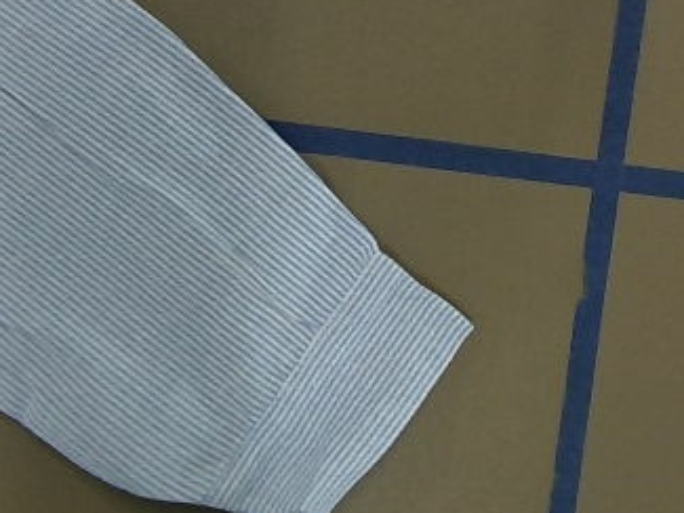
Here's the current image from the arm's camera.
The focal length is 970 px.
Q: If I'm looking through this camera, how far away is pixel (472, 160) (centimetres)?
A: 35
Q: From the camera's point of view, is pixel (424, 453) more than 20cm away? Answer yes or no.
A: yes
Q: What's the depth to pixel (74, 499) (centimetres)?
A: 36
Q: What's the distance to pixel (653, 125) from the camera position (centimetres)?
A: 34
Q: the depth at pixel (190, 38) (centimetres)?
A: 34
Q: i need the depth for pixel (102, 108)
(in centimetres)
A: 34
